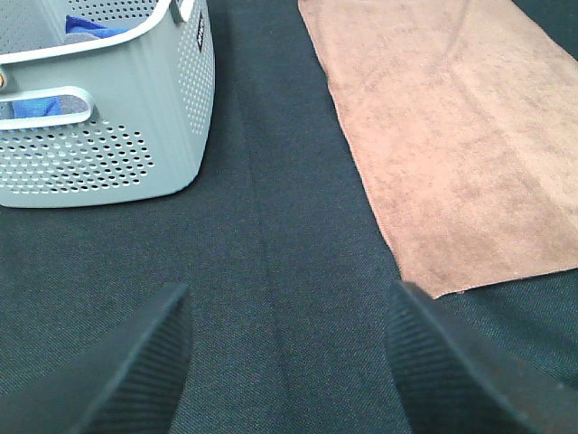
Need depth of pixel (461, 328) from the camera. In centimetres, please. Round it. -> 9 centimetres.
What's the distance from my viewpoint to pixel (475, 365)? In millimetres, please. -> 78 millimetres.
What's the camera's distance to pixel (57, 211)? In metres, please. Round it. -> 0.47 metres.
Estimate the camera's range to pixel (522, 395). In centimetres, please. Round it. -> 7 centimetres.
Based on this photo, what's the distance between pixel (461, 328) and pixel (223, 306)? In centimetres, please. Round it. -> 32 centimetres.
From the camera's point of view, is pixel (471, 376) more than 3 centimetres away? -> Yes.
